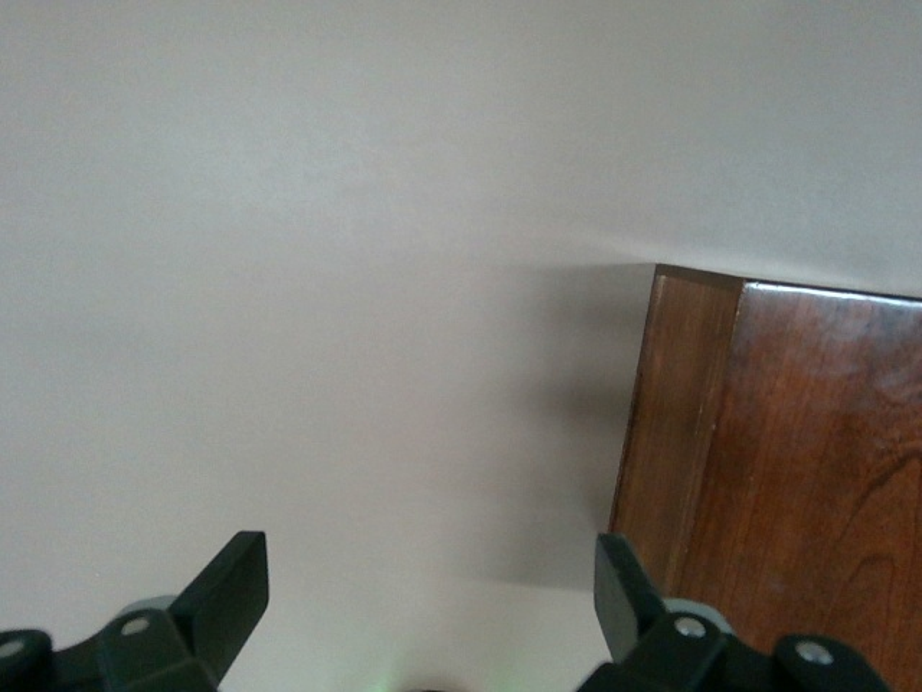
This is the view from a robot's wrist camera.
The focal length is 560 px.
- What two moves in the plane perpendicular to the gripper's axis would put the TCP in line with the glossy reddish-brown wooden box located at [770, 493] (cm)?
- You'd move 24.8 cm right and 7.2 cm down.
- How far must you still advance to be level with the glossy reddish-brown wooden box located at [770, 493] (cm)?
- Around 26.4 cm to go.
